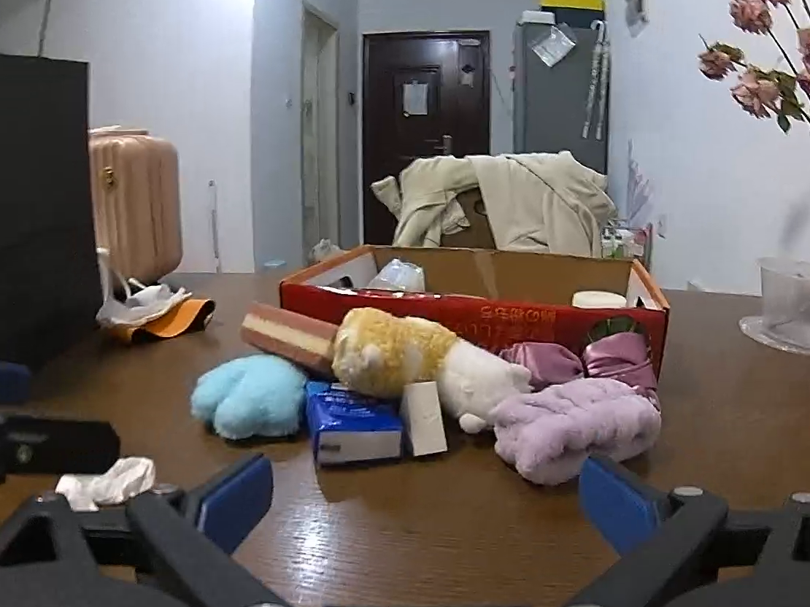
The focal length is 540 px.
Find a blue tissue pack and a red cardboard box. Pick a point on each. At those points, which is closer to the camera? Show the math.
Blue tissue pack: at (352, 426), depth ≈ 31.1 cm
Red cardboard box: at (522, 281), depth ≈ 63.1 cm
Depths: 31.1 < 63.1
Answer: blue tissue pack
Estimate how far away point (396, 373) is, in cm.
32.6
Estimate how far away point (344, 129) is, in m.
4.35
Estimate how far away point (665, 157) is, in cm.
181.6
